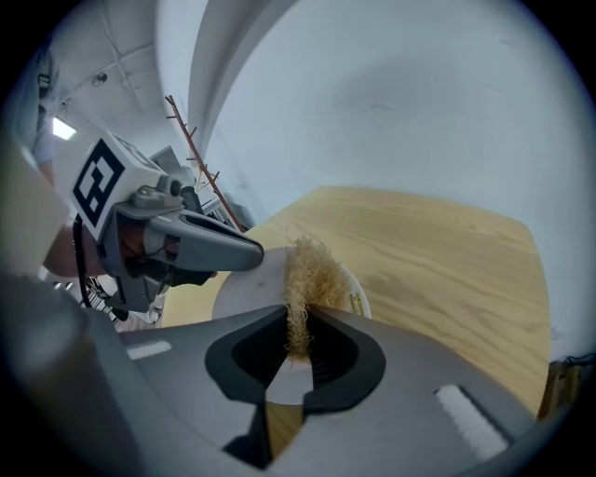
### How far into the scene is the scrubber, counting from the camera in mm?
109mm

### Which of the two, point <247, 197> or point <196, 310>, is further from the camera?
point <247, 197>

